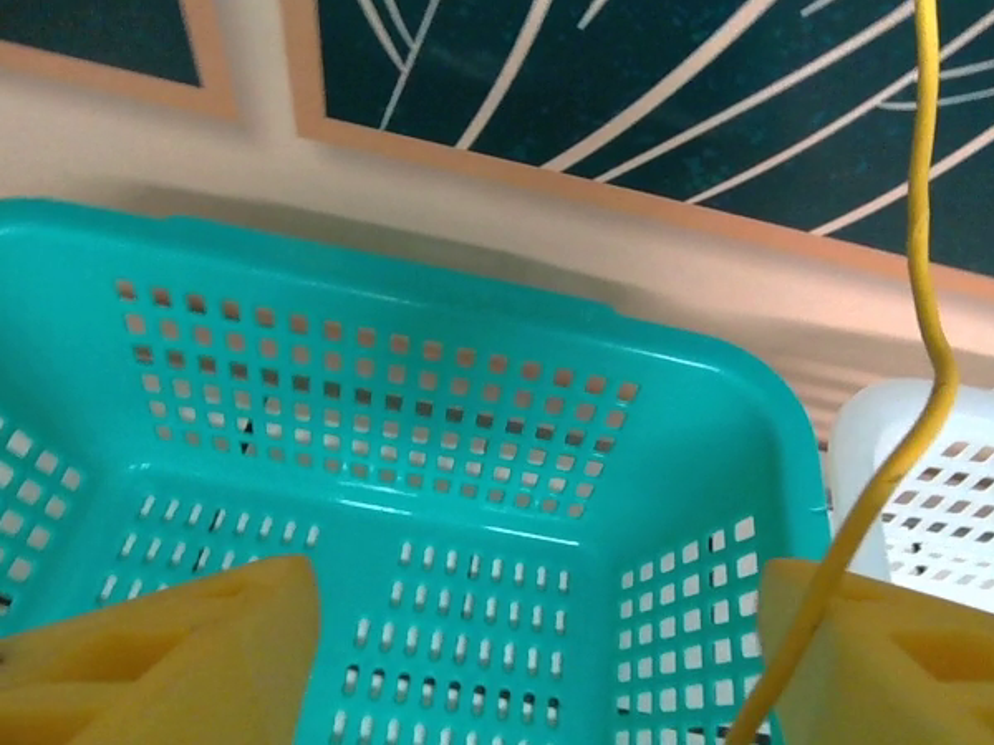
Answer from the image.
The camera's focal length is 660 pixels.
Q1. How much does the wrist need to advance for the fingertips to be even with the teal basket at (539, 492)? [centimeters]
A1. 13.2 centimeters ahead.

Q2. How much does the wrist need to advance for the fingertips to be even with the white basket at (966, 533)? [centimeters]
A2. 13.0 centimeters ahead.

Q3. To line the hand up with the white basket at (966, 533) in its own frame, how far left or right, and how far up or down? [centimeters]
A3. The gripper should go 17.2 centimeters to the right and 10.7 centimeters down.

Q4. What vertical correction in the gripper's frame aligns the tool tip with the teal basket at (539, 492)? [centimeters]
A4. For the arm to point straight at the teal basket at (539, 492), its up/down shift in the end effector's frame is 8.8 centimeters down.

